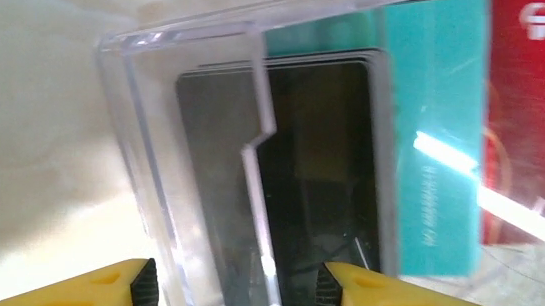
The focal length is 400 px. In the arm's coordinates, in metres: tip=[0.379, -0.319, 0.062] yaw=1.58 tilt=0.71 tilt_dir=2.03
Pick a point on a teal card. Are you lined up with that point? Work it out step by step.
Teal card: at (431, 144)
Spot straight below the gripper: (159, 226)
Offset right in the image ≈ 0.057 m
Offset up in the image ≈ 0.029 m
Image right, in the arm's axes = (cos(yaw), sin(yaw)) = (cos(1.58), sin(1.58)) = (-0.009, 1.000)
Image up, in the arm's axes = (-sin(yaw), cos(yaw)) = (-1.000, -0.009)
Move = offset right · image right + offset up · image up = 0.057 · (-0.009, 1.000) + 0.029 · (-1.000, -0.009) = (-0.030, 0.057) m
New position = tip + move = (0.379, -0.319) + (-0.030, 0.057) = (0.349, -0.262) m
Distance to move = √((-0.030)² + 0.057²) = 0.064 m
Lined up (within 0.02 m)? 0.064 ≥ 0.02, so no
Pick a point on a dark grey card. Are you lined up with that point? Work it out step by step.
Dark grey card: at (321, 194)
Spot straight below the gripper: (159, 226)
Offset right in the image ≈ 0.022 m
Offset up in the image ≈ 0.019 m
Image right, in the arm's axes = (cos(yaw), sin(yaw)) = (cos(1.58), sin(1.58)) = (-0.009, 1.000)
Image up, in the arm's axes = (-sin(yaw), cos(yaw)) = (-1.000, -0.009)
Move = offset right · image right + offset up · image up = 0.022 · (-0.009, 1.000) + 0.019 · (-1.000, -0.009) = (-0.019, 0.022) m
New position = tip + move = (0.379, -0.319) + (-0.019, 0.022) = (0.360, -0.297) m
Distance to move = √((-0.019)² + 0.022²) = 0.029 m
Lined up (within 0.02 m)? 0.029 ≥ 0.02, so no
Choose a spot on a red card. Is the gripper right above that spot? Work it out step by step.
Red card: at (521, 93)
Spot straight below the gripper: (159, 226)
Offset right in the image ≈ 0.088 m
Offset up in the image ≈ 0.043 m
Image right, in the arm's axes = (cos(yaw), sin(yaw)) = (cos(1.58), sin(1.58)) = (-0.009, 1.000)
Image up, in the arm's axes = (-sin(yaw), cos(yaw)) = (-1.000, -0.009)
Move = offset right · image right + offset up · image up = 0.088 · (-0.009, 1.000) + 0.043 · (-1.000, -0.009) = (-0.044, 0.088) m
New position = tip + move = (0.379, -0.319) + (-0.044, 0.088) = (0.335, -0.231) m
Distance to move = √((-0.044)² + 0.088²) = 0.098 m
Lined up (within 0.02 m)? 0.098 ≥ 0.02, so no
